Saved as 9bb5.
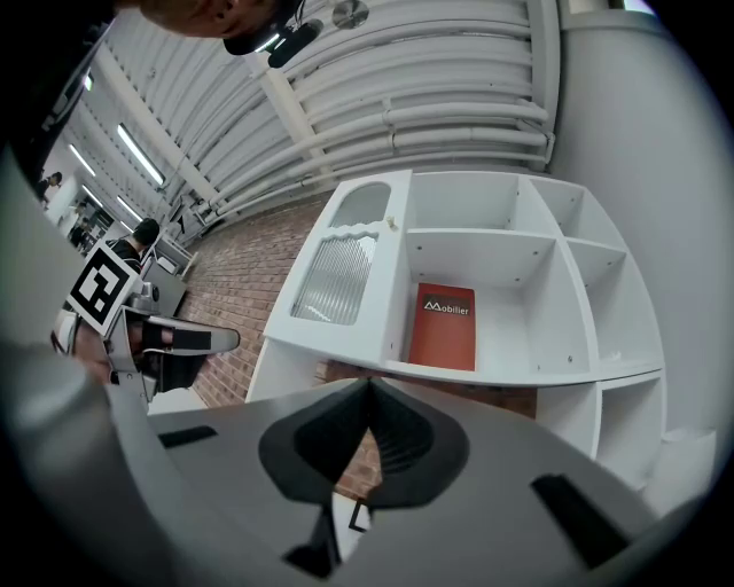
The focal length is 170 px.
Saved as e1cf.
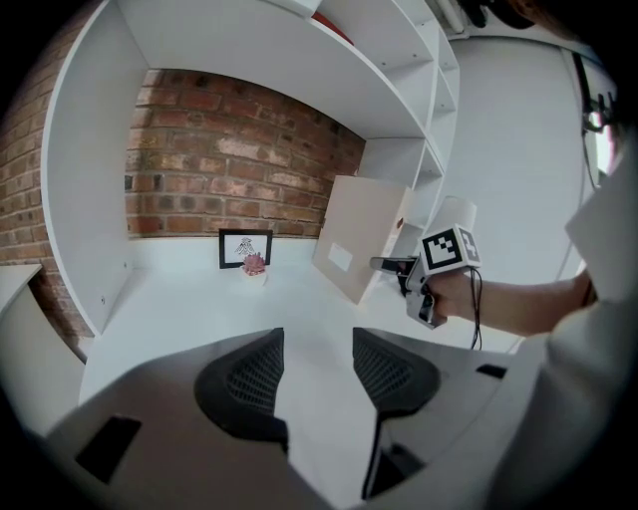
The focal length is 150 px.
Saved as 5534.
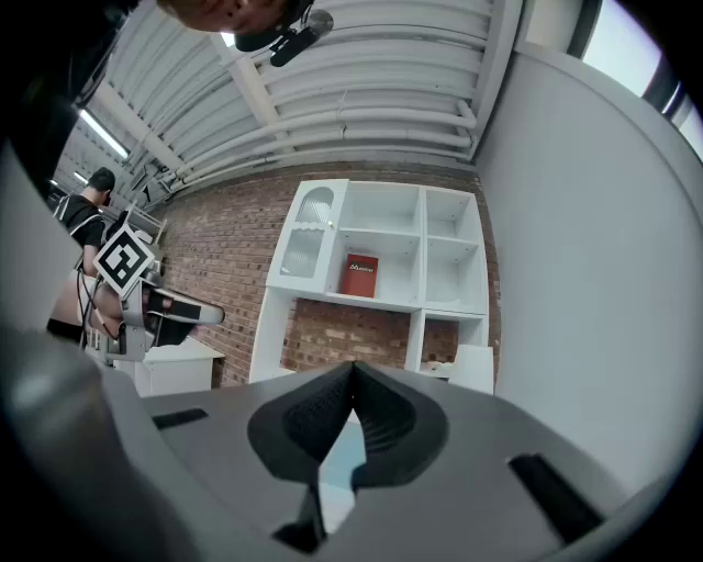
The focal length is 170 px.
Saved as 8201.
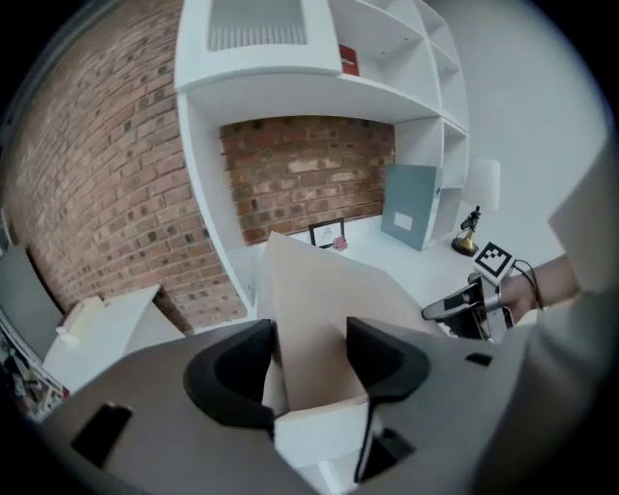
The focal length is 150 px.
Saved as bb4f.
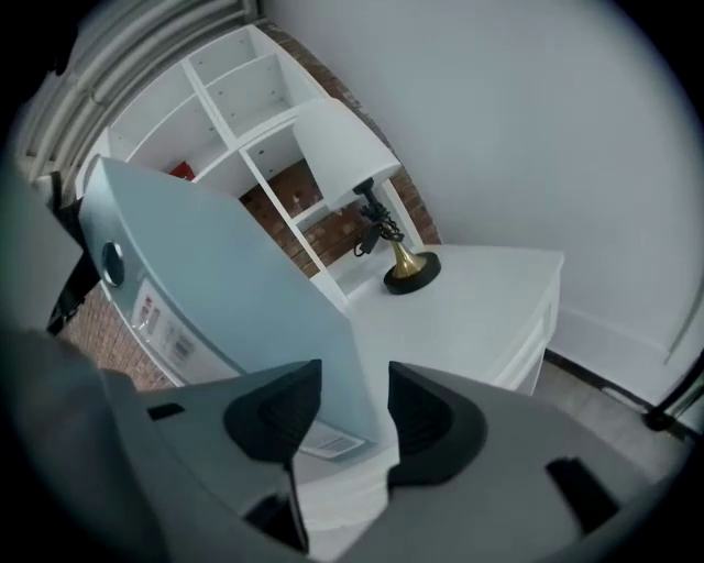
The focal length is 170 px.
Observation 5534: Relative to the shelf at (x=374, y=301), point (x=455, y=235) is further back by 28.9 centimeters.
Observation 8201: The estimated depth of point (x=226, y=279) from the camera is 65.6 centimeters.
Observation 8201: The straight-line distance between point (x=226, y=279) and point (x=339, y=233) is 58.1 centimeters.
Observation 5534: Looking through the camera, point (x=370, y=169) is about 131.4 centimeters away.
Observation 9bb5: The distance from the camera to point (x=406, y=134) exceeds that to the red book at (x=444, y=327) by 44.1 centimeters.
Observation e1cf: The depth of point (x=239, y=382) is 5.0 centimeters.
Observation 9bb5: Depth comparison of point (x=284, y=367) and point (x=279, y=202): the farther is point (x=279, y=202).
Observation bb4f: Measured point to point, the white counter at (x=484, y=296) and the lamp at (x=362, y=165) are 26.0 centimeters apart.
